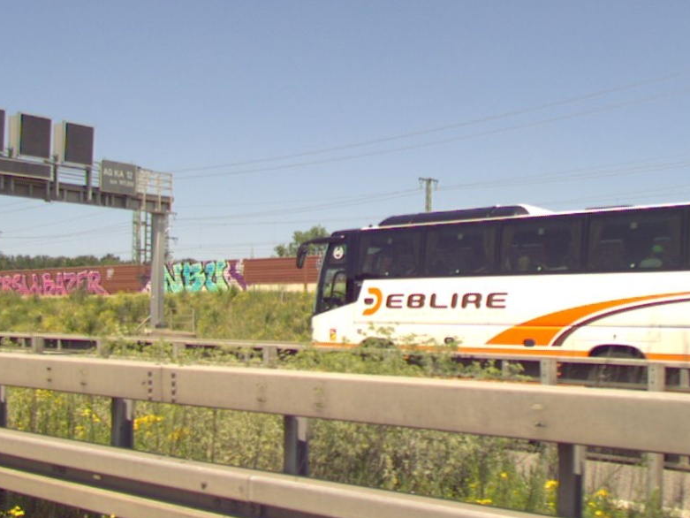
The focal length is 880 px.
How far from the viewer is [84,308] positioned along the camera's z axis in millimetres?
58758

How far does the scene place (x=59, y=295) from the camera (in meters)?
65.7

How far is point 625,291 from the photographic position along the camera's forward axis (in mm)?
14758

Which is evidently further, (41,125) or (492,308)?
(41,125)

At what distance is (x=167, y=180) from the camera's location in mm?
38404

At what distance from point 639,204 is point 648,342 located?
2414mm

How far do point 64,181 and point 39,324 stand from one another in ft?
93.6

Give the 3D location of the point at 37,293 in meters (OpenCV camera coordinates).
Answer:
(-23.99, 2.56, 67.84)

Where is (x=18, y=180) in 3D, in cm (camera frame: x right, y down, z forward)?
(-1207, -281, 3232)

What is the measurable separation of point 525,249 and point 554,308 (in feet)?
4.05

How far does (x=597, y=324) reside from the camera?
49.4 feet

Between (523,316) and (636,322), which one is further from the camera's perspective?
(523,316)

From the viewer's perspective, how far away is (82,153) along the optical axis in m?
34.3

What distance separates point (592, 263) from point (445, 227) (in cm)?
313

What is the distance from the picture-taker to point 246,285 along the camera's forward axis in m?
52.0

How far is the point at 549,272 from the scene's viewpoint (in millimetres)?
15580

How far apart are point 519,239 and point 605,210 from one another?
1.63 m

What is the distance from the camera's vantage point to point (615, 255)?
15039 millimetres

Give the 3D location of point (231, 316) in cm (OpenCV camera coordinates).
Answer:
(-625, 312, 4825)

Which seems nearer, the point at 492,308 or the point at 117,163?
the point at 492,308

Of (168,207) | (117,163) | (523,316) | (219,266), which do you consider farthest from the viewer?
(219,266)

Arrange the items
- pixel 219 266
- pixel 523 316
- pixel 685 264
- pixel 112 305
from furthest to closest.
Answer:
1. pixel 112 305
2. pixel 219 266
3. pixel 523 316
4. pixel 685 264

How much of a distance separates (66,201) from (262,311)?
1539 centimetres
